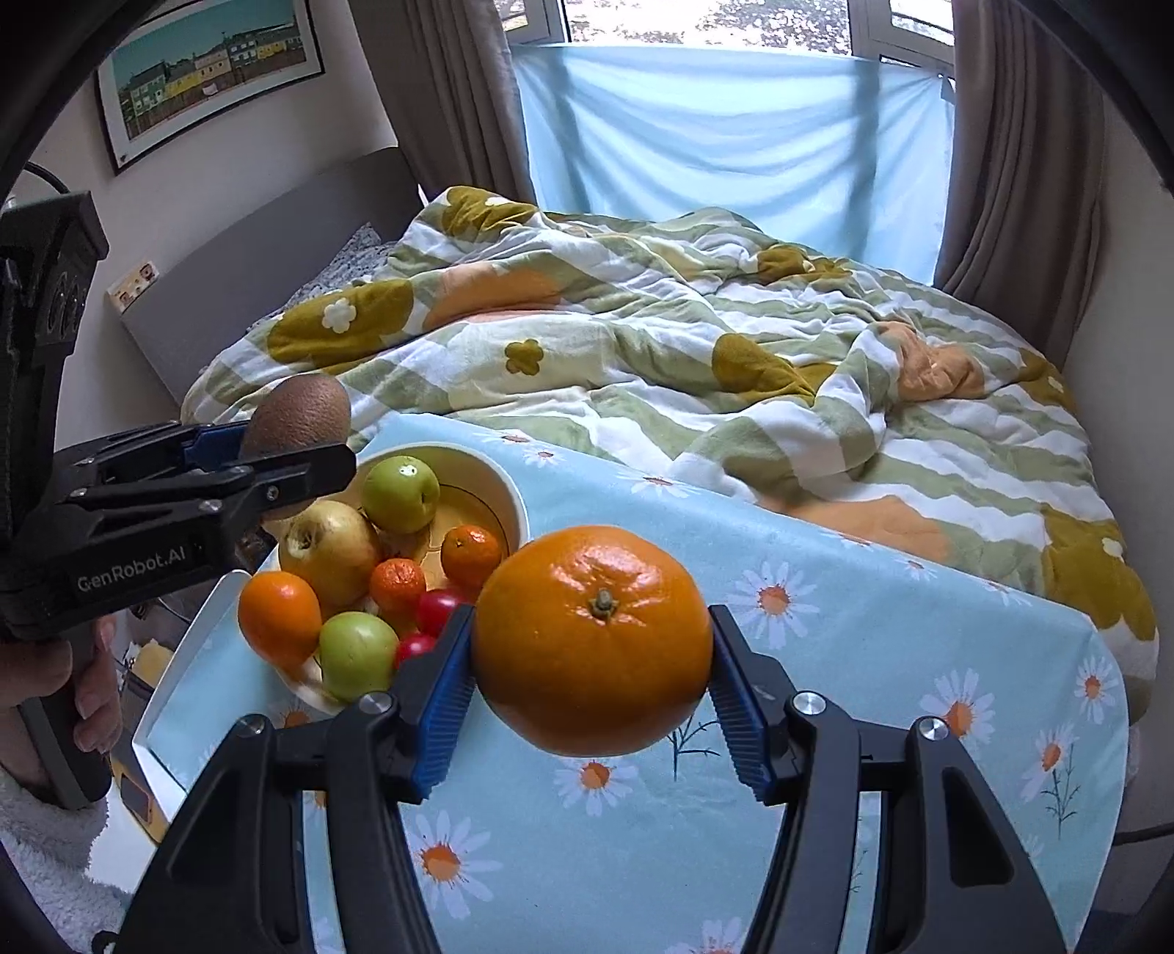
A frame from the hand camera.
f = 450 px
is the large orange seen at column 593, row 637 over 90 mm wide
no

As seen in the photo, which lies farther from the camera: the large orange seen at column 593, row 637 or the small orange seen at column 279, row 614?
the small orange

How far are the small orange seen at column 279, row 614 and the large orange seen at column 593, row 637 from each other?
207 mm

